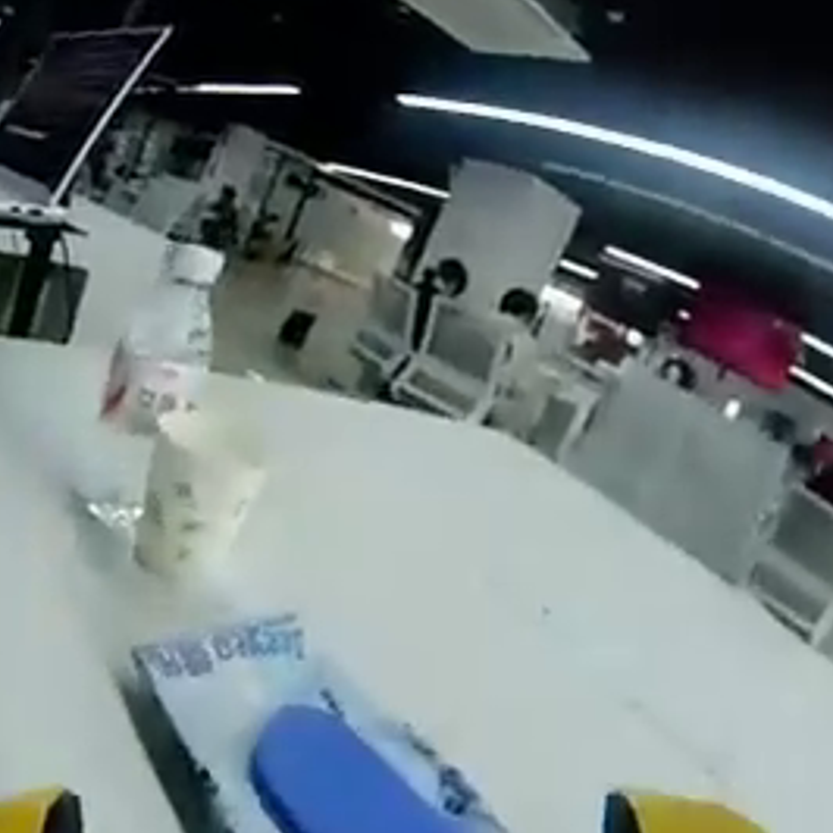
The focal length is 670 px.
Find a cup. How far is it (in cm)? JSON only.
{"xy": [211, 471], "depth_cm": 34.0}
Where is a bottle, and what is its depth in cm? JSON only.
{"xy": [161, 355], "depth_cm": 36.3}
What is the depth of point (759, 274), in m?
4.156
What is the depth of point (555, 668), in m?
0.463
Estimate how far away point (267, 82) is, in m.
4.766
